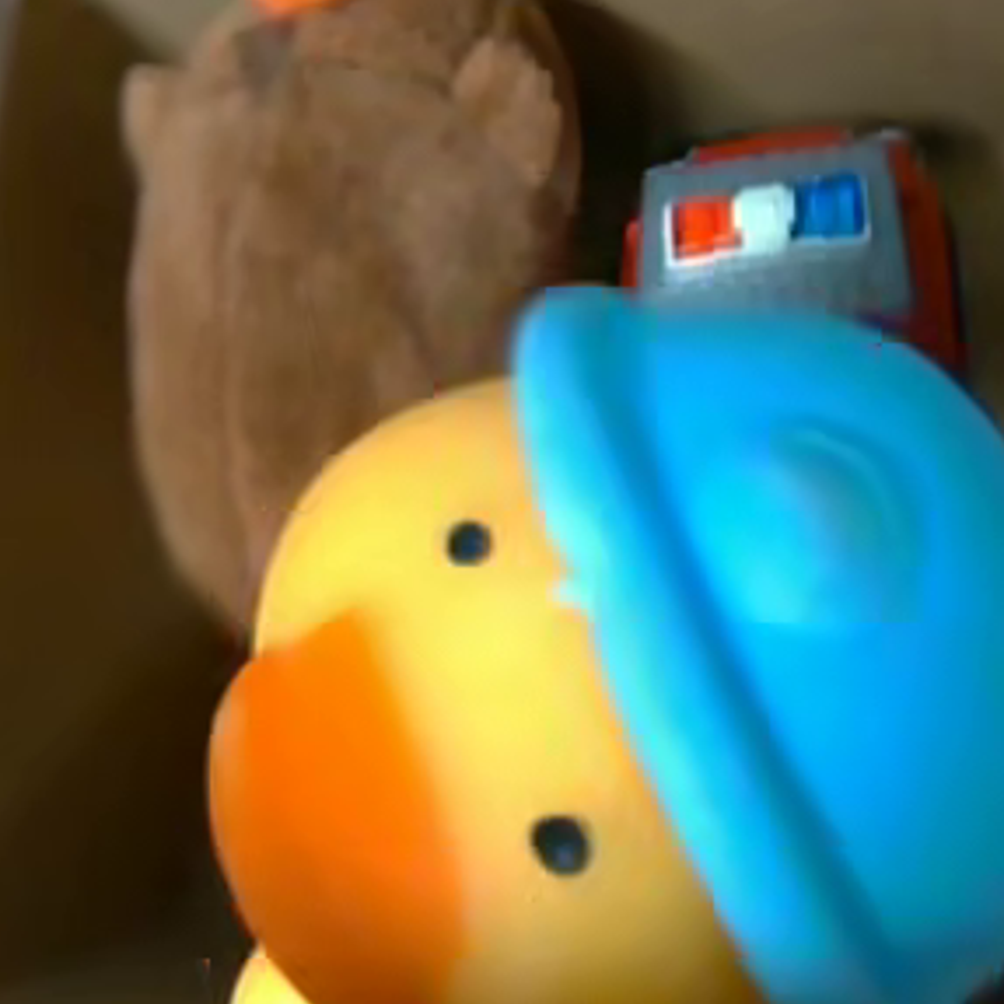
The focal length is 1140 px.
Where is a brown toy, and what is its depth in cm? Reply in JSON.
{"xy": [355, 138], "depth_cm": 15.8}
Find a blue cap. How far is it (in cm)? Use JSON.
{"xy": [830, 592], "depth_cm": 7.7}
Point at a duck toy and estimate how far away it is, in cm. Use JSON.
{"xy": [666, 732], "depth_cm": 7.5}
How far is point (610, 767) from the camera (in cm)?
7.8
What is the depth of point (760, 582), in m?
0.08
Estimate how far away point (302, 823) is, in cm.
8.1
